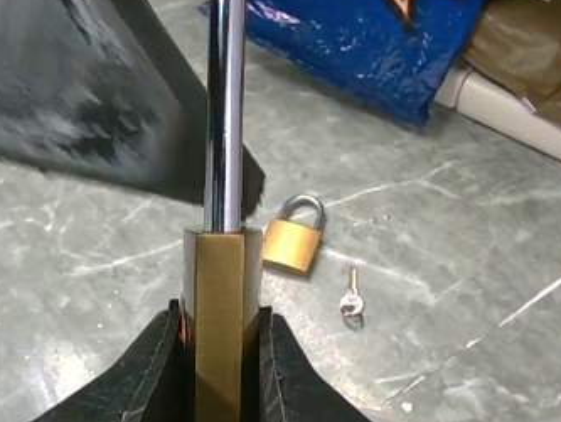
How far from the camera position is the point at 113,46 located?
0.09m

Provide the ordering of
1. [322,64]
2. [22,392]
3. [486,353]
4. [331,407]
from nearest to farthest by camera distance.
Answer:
[331,407], [486,353], [22,392], [322,64]

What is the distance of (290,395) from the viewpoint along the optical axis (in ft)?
0.31

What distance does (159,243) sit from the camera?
47.0 cm

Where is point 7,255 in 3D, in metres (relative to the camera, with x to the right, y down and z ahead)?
(-0.204, 0.033, 0.483)

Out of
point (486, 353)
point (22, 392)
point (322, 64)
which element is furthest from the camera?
point (322, 64)

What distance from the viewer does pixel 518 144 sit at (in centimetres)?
46.9

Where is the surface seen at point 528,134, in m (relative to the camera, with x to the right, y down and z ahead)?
(0.165, -0.051, 0.455)

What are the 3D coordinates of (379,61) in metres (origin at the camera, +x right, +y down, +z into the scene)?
(0.067, -0.100, 0.459)

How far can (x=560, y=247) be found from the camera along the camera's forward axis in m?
0.43

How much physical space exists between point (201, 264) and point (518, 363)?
332 mm

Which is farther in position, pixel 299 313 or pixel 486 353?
pixel 299 313

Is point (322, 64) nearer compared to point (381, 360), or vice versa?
point (381, 360)

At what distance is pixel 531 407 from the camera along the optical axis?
1.263ft

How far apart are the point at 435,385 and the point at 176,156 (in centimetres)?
34.6

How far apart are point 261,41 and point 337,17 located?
55 mm

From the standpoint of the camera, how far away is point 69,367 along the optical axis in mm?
434

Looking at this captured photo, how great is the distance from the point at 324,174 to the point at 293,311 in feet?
0.34

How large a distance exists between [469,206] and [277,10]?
18.9cm

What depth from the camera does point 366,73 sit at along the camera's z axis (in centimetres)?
46.1

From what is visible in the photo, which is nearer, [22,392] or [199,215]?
[22,392]

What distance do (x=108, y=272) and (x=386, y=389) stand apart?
20.7 centimetres

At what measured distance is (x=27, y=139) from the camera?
0.280ft
